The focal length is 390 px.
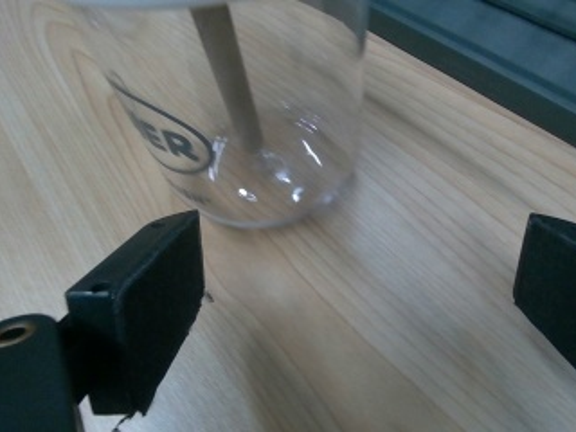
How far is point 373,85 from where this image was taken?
178 mm

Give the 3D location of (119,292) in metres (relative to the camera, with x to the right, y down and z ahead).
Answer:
(-0.026, 0.012, 0.064)

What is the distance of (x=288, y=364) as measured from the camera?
0.12m

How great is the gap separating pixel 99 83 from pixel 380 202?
151 mm

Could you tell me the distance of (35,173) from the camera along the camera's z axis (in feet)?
0.56

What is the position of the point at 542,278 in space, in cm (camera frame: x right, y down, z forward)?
(5.4, 1.3, 7.9)

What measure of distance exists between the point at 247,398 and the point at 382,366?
0.04m

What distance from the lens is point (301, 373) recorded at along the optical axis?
11.3 cm

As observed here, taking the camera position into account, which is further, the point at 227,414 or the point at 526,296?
the point at 227,414

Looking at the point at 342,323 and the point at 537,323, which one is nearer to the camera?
the point at 537,323

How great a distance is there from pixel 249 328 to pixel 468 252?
3.00 inches

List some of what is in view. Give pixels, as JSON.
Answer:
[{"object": "jar", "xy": [236, 108]}]

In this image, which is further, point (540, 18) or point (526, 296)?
point (540, 18)

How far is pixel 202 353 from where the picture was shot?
0.12 meters

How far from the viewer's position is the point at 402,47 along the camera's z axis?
0.621 feet

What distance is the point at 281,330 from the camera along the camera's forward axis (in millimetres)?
121

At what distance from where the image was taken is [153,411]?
0.370ft

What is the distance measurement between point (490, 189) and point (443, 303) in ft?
0.16
